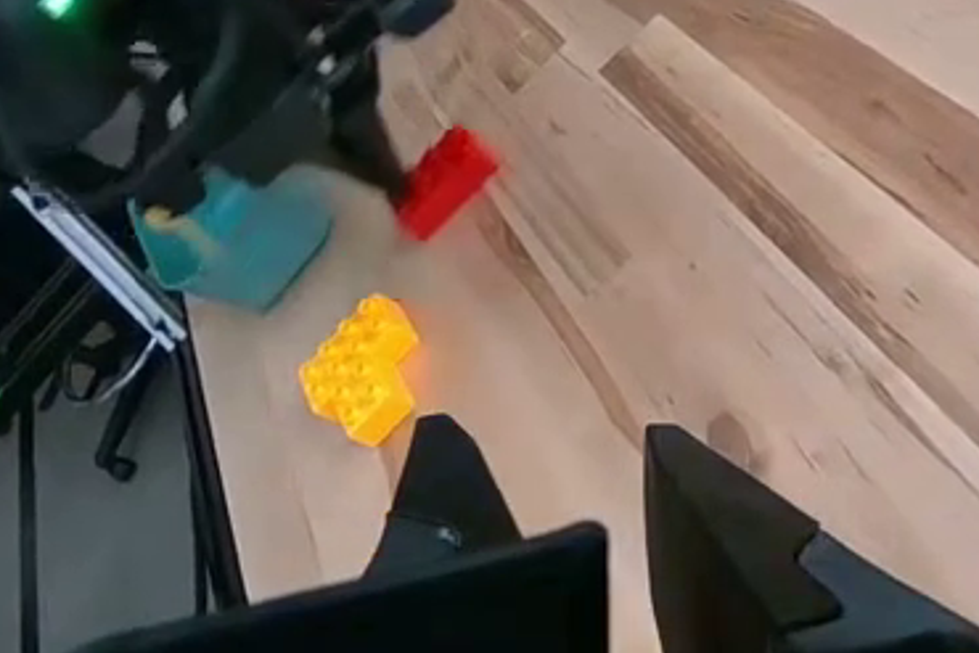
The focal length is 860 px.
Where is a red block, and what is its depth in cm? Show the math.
Pixel: (456, 167)
Edge pixels: (399, 224), (479, 144)
Apparent size = √((479 − 399)² + (224 − 144)²) = 113 px
Actual size ≈ 6.3 cm
Distance from the camera = focal length × actual size ÷ apparent size = 860 × 6.3 ÷ 113 = 47.9 cm
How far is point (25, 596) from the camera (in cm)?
222.3
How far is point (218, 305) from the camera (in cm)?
58.1
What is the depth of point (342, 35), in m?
0.392
